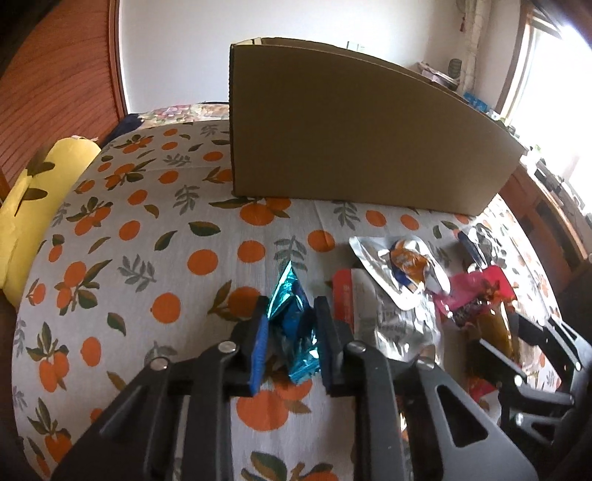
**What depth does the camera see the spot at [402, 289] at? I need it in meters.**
0.133 meters

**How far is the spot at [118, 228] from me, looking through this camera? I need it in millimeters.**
147 millimeters

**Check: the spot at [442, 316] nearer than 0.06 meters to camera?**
no

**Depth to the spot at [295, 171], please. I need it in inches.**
6.5 inches

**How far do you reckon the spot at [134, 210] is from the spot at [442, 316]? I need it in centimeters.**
26.4 centimeters

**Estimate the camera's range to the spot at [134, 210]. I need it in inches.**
6.3 inches

